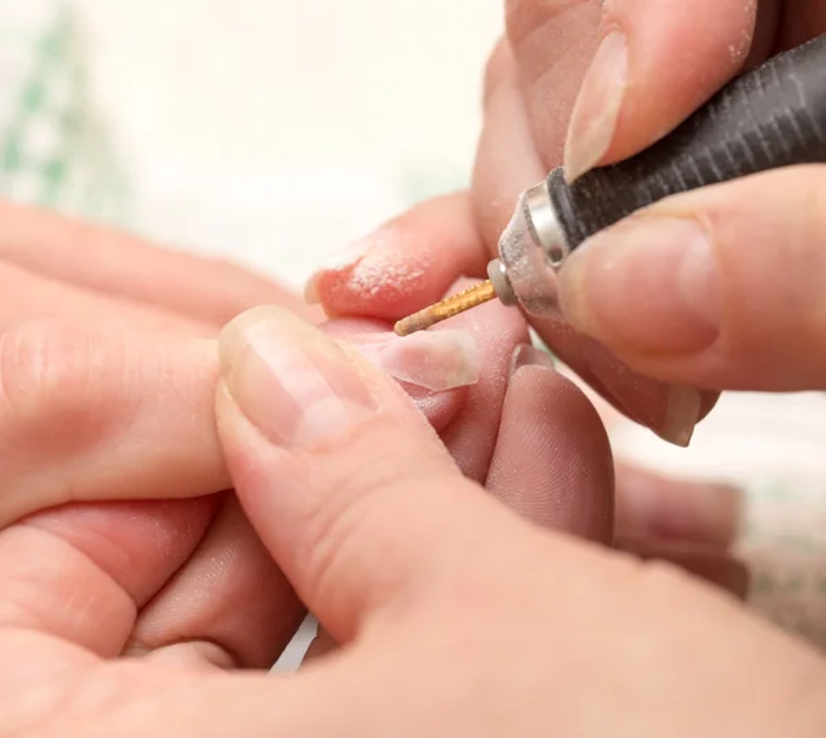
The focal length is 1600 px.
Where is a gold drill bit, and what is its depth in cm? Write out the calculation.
Position in the image: (446, 309)
Opposite edges: (395, 331), (494, 289)
Size in the image = √((494 - 395)² + (331 - 289)²) = 108 px
Physical size ≈ 1.1 cm
Depth = focal length · physical size / size in the image = 1600 · 1.1 / 108 = 16.3 cm
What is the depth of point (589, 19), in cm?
19.1
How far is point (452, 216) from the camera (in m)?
0.206
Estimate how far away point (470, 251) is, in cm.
20.3
